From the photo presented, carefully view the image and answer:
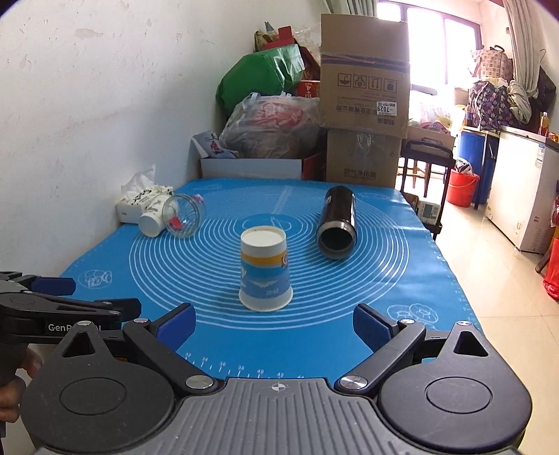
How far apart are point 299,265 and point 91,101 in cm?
54.7

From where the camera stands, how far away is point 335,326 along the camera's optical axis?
0.284m

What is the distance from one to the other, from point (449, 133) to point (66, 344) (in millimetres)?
1016

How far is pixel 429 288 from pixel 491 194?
2.202m

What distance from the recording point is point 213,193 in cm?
70.8

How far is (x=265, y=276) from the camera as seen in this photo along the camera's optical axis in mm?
290

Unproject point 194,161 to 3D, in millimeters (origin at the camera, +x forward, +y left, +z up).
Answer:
(865, 306, 298)

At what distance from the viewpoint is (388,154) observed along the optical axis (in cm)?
75.2

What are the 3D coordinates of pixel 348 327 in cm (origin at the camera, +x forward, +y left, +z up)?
(28.1, -7.9, -9.3)

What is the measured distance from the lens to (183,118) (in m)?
0.748

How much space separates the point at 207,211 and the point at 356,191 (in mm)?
417

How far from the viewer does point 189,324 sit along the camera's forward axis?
0.124 meters

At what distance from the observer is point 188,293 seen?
0.336 metres

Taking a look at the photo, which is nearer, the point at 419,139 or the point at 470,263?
the point at 419,139

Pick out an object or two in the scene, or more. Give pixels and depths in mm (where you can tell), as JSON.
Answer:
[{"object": "blue mat", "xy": [210, 336], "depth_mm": 271}, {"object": "blue-and-white paper cup", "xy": [266, 271], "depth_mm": 287}, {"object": "tissue pack", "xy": [140, 203], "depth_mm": 515}, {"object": "clear glass jar", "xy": [183, 217]}, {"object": "black flask", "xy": [337, 224], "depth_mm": 379}, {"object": "white paper cup", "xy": [154, 219], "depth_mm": 456}]

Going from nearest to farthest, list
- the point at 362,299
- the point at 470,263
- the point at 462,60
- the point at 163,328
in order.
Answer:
the point at 163,328
the point at 362,299
the point at 470,263
the point at 462,60

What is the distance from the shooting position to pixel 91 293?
0.323 meters

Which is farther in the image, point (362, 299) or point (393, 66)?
point (393, 66)
